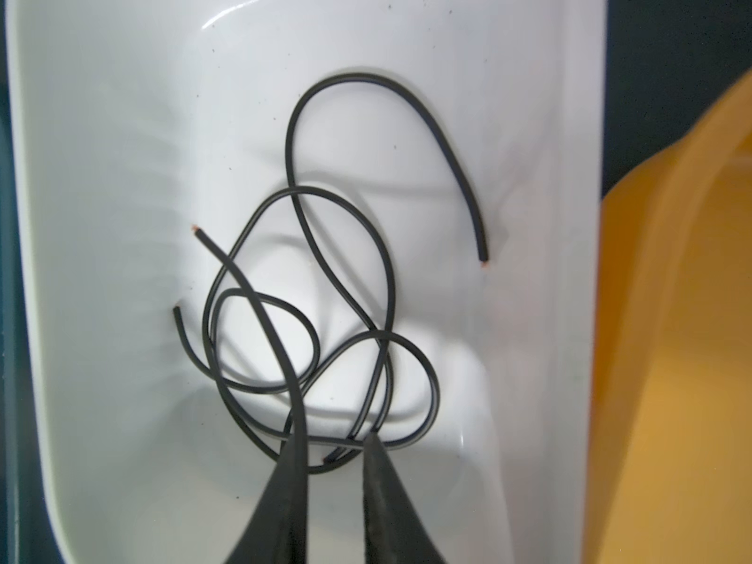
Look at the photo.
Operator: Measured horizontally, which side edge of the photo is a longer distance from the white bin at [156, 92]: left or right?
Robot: right
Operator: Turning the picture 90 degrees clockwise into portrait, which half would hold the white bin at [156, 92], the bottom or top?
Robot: top
